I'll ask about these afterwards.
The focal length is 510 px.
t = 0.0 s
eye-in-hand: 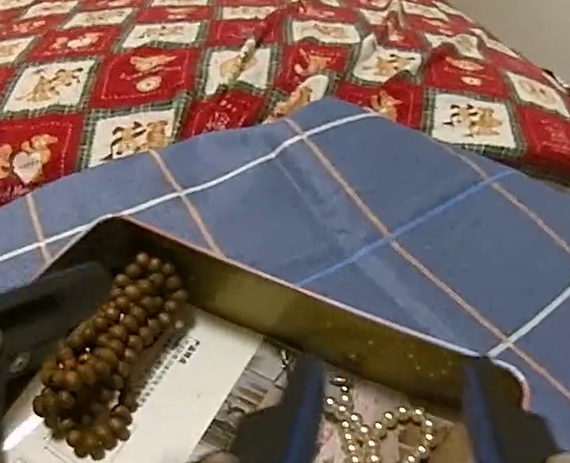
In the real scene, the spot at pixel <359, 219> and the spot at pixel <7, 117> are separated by 31.0 centimeters, point to point.
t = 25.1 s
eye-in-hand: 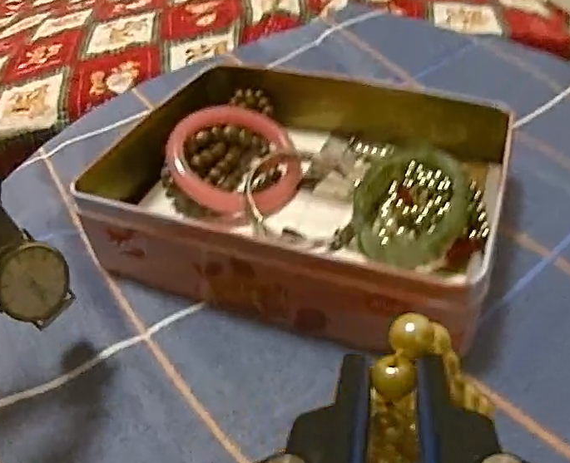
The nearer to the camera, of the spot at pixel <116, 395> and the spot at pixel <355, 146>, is the spot at pixel <116, 395>.
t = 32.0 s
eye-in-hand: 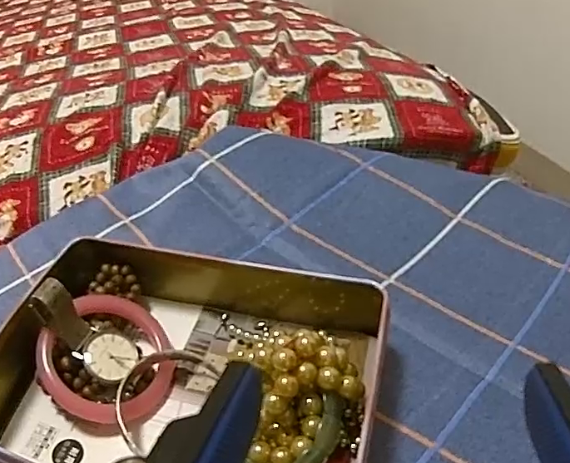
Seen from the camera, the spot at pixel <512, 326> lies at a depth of 29.4 centimeters.
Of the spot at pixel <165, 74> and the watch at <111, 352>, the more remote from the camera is the spot at pixel <165, 74>.
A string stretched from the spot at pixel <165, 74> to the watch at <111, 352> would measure 46.5 centimeters.
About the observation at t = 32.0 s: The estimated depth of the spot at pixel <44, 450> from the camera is 23.6 centimeters.
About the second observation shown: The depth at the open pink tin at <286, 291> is 20.8 centimeters.
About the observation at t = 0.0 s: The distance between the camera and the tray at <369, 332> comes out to 19.8 centimeters.
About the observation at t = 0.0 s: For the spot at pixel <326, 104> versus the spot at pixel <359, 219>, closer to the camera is the spot at pixel <359, 219>.
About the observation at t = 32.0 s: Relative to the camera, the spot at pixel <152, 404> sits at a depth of 25.6 centimeters.
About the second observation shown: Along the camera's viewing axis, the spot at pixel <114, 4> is 60.4 centimeters out.
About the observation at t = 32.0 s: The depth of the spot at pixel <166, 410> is 25.9 centimeters.
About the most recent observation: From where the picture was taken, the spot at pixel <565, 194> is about 142.6 centimeters away.
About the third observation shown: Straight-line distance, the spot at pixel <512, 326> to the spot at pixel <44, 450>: 28.8 centimeters.
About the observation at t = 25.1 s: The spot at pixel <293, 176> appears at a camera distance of 29.2 centimeters.
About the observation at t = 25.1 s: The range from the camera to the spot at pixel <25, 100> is 45.6 centimeters.
